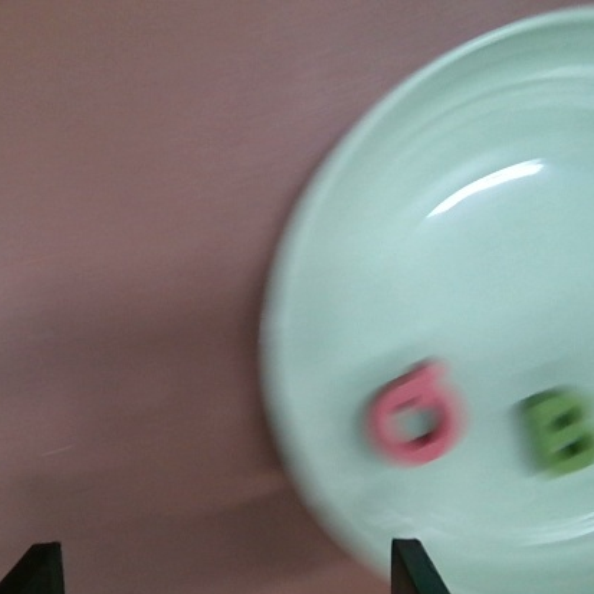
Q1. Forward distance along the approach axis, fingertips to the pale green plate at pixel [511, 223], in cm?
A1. Around 4 cm.

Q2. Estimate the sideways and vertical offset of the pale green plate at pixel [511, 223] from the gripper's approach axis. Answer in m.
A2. 0.10 m right, then 0.10 m up.

